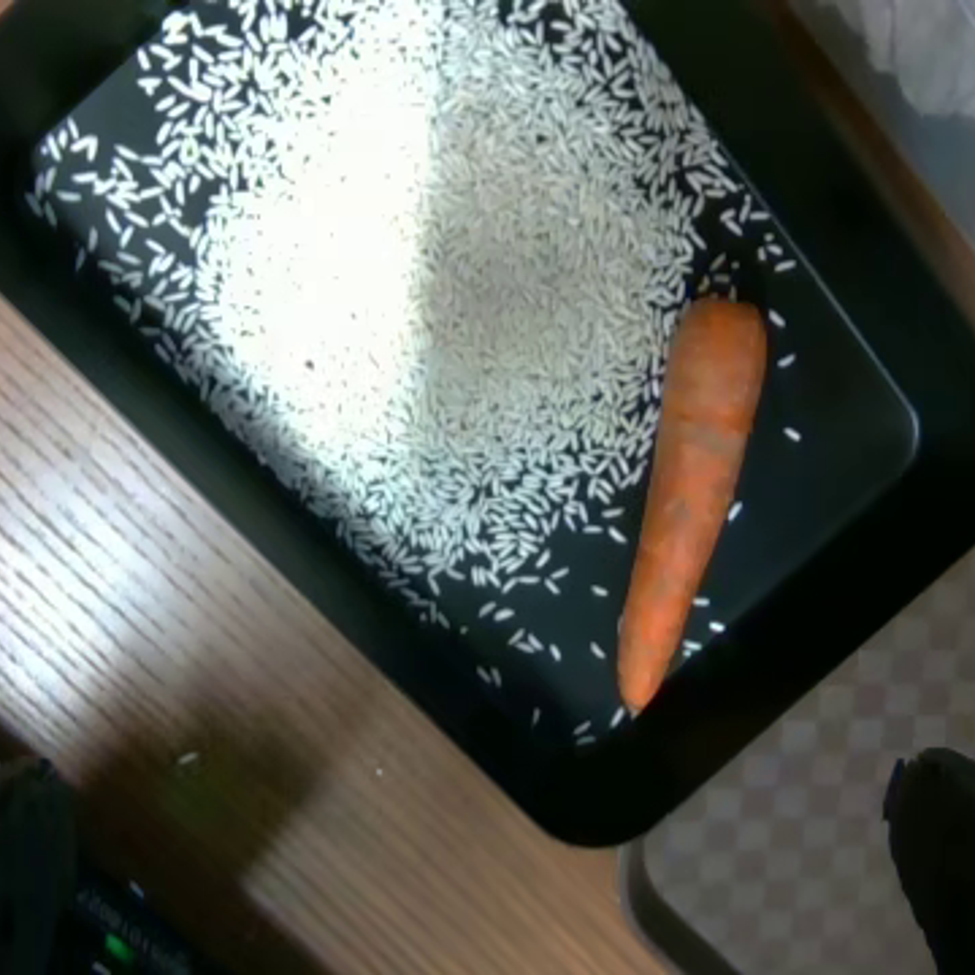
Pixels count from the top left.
<question>Please work out how wide the carrot is.
1: 1.1 centimeters 2: 2.5 centimeters</question>
<answer>2</answer>
<question>So how long's the carrot?
1: 12.6 centimeters 2: 27.2 centimeters</question>
<answer>1</answer>
<question>I need the actual distance from the black tray seen at (876, 407) to the carrot seen at (689, 502), not the on-screen one.
1: 5.2 centimeters 2: 7.9 centimeters</question>
<answer>2</answer>
<question>Depth estimate for the black tray, please.
1: 60.7 centimeters 2: 19.7 centimeters 3: 28.7 centimeters 4: 41.7 centimeters</question>
<answer>3</answer>
